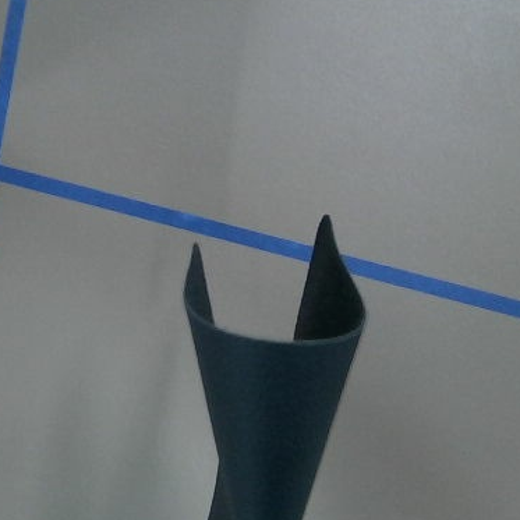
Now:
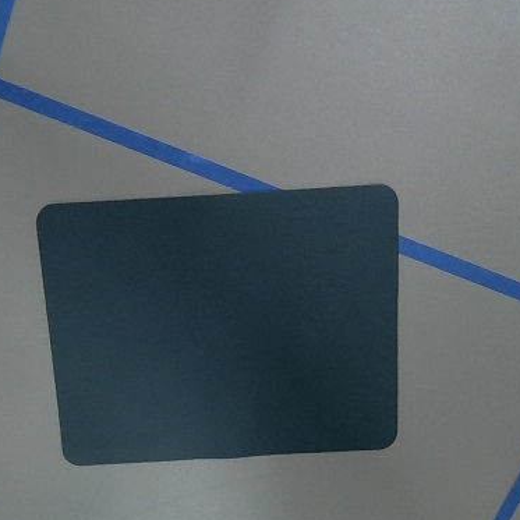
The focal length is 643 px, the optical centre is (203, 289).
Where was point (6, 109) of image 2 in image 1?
[12, 192]
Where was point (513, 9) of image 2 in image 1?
[474, 40]
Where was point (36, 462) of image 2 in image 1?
[70, 519]
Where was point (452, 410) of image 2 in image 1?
[472, 435]
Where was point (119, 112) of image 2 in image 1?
[113, 182]
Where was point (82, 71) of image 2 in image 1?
[76, 150]
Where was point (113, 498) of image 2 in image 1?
out of view
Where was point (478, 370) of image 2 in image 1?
[493, 392]
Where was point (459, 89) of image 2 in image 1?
[432, 122]
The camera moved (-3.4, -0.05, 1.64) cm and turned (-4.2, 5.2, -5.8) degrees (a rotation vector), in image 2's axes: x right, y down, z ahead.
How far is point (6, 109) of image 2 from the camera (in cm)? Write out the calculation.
In image 1: (12, 192)
Lens distortion: small
Without the rotation = (12, 192) rotated by (4.2, -5.2, 5.8) degrees = (-43, 116)
Parallax in x = -43 - 6 = -49 px
Pixels from centre = -43 - 203 = -246 px
Depth = (focal length * move right - pixels from centre * move ahead) / parallax = (643 * (-3.4) - (-246) * 1.64) / (-49) = (-2186.2 - (-403.44)) / (-49) = -1782.76 / (-49) = 36.4 cm
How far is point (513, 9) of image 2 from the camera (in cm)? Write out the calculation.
In image 1: (474, 40)
Lens distortion: small
Without the rotation = (474, 40) rotated by (4.2, -5.2, 5.8) degrees = (440, 20)
Parallax in x = 440 - 513 = -73 px
Pixels from centre = 440 - 203 = 237 px
Depth = (focal length * move right - pixels from centre * move ahead) / parallax = (643 * (-3.4) - 237 * 1.64) / (-73) = (-2186.2 - 388.68) / (-73) = -2574.88 / (-73) = 35.3 cm
